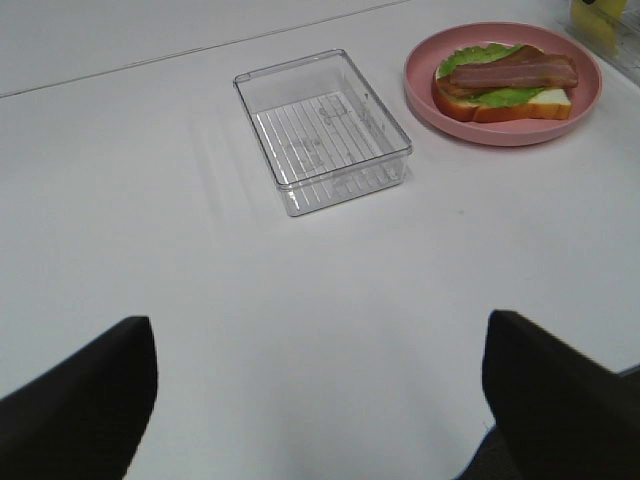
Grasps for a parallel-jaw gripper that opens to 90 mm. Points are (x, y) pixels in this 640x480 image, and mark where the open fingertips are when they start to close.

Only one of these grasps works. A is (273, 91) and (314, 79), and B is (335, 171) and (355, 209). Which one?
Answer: B

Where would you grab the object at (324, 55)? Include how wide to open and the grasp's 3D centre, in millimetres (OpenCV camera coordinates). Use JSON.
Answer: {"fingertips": [[344, 111], [385, 99]], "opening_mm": 49, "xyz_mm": [51, -123, 541]}

